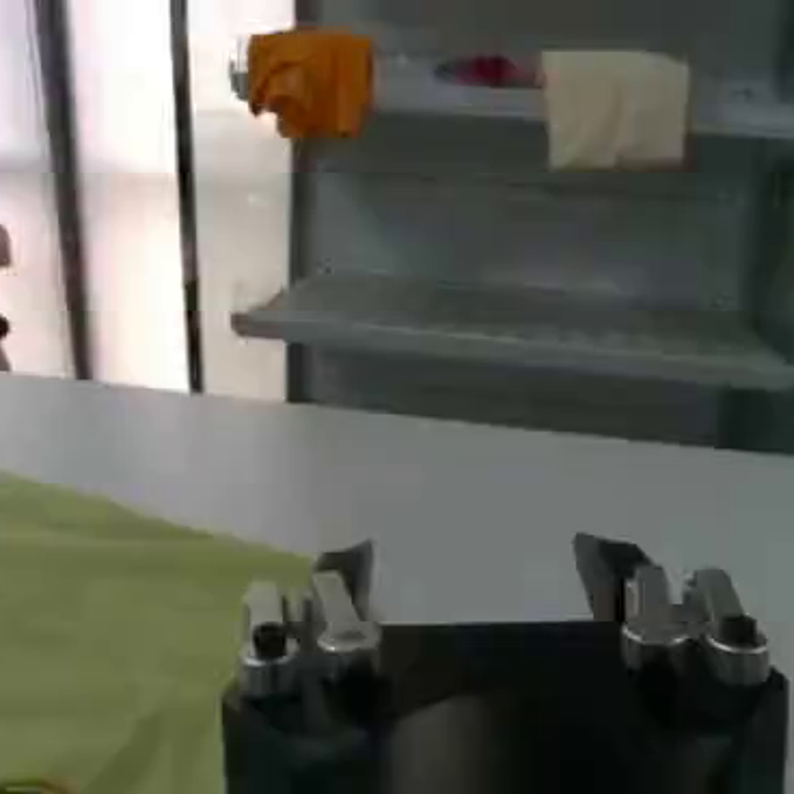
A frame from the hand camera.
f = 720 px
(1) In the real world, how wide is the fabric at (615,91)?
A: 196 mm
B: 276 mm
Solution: A
